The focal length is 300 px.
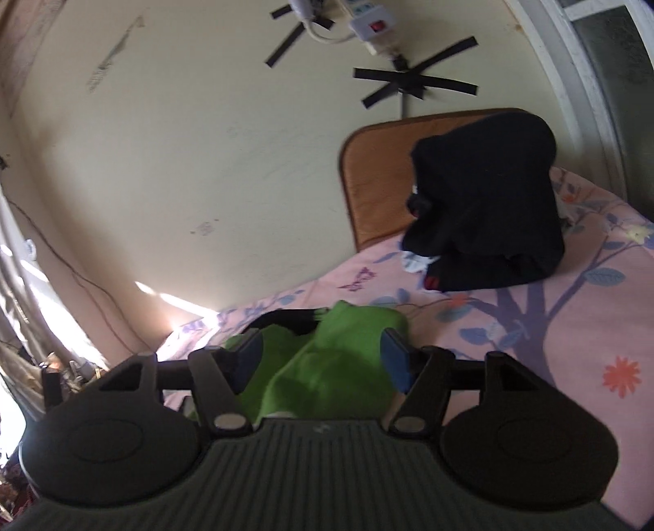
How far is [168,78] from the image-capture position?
504 millimetres

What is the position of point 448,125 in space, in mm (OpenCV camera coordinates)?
(216, -244, 460)

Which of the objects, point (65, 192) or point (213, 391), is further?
point (65, 192)

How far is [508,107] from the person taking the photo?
0.435m

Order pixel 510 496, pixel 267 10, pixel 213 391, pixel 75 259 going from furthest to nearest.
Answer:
pixel 75 259 → pixel 267 10 → pixel 213 391 → pixel 510 496

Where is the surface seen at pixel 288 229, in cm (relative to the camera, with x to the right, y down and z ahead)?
(-7.0, -7.8, 63.5)

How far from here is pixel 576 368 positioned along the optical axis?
160mm

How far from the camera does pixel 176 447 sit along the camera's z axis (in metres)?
0.047

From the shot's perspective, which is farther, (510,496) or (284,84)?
(284,84)

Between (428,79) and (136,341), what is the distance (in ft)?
3.581

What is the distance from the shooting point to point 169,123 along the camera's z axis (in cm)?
55.4

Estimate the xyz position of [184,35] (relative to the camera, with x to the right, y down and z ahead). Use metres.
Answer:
(-0.282, -0.475, 0.454)

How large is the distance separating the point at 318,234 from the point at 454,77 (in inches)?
16.07

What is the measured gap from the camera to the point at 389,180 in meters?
0.534

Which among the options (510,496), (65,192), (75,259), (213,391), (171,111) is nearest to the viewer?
(510,496)

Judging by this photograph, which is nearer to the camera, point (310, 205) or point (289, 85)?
point (289, 85)

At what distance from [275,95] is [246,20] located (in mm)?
174

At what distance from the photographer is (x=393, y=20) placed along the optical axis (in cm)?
36.4

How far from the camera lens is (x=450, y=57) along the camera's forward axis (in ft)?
1.373

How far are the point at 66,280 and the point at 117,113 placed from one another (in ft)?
1.825

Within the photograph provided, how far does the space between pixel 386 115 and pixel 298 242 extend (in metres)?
0.312

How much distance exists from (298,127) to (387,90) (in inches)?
6.97

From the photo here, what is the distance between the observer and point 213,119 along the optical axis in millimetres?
542
